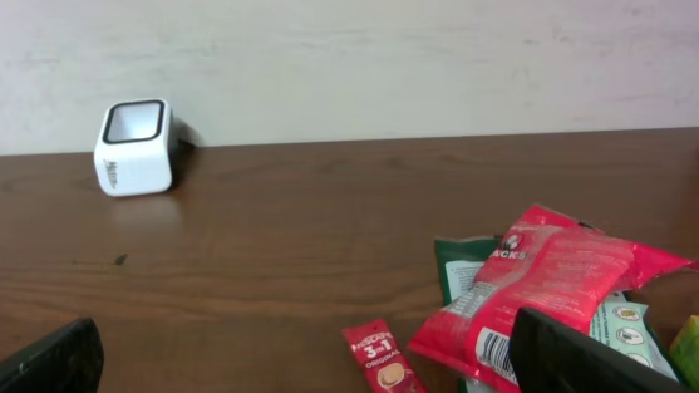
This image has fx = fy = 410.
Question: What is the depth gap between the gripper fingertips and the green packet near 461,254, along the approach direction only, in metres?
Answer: About 0.245 m

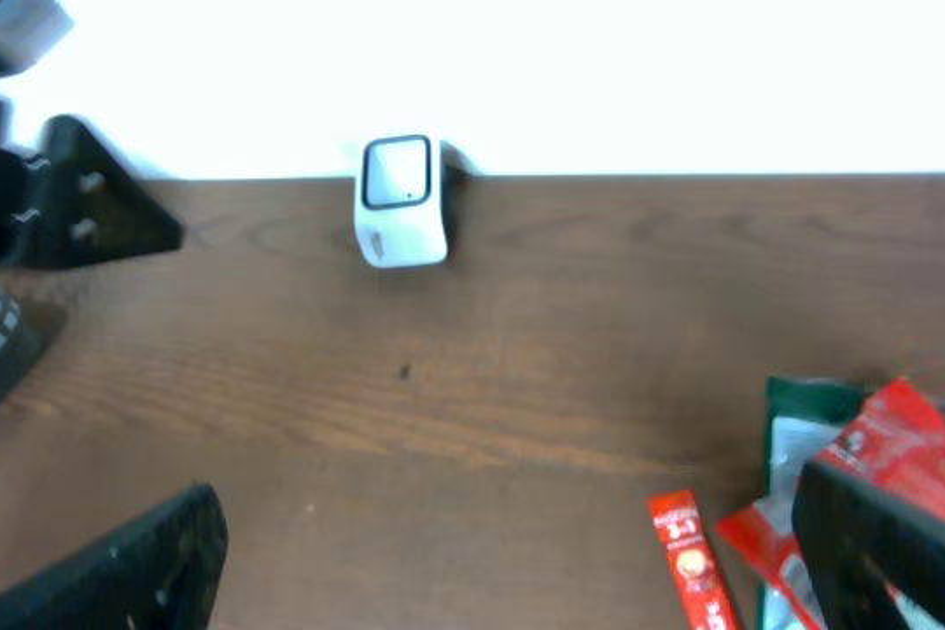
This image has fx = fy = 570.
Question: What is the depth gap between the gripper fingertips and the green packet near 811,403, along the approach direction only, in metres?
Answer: About 0.298 m

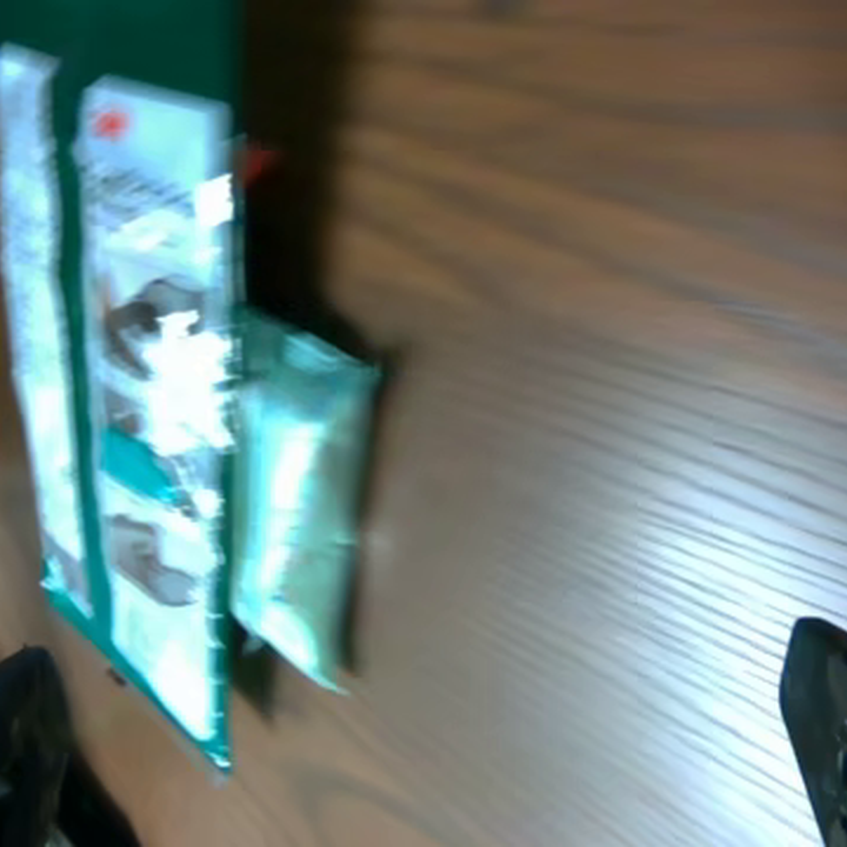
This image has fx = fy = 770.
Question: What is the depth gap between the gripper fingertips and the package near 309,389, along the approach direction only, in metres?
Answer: About 0.141 m

